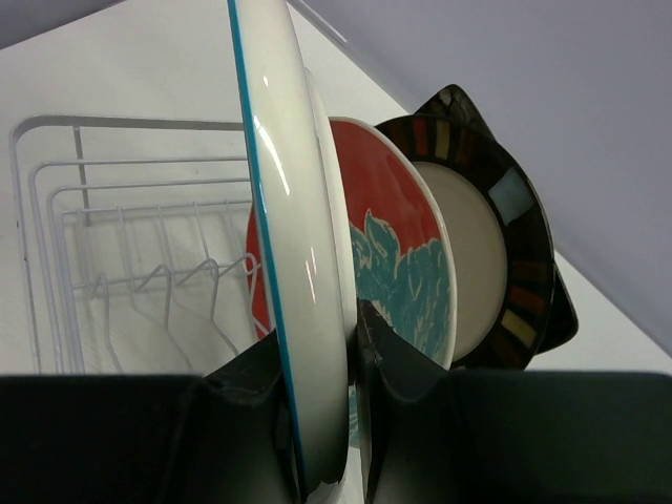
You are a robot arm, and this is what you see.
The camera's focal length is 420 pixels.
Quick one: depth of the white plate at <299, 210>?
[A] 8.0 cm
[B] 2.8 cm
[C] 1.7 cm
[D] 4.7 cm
[A]
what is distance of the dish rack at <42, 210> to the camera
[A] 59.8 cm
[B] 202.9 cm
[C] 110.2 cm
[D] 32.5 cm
[D]
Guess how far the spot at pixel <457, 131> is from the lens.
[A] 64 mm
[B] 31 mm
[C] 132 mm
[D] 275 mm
[D]
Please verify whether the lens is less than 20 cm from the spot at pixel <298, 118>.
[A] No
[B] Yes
[B]
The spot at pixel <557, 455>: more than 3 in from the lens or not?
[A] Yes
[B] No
[B]
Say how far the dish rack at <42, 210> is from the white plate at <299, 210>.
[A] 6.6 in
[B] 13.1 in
[B]
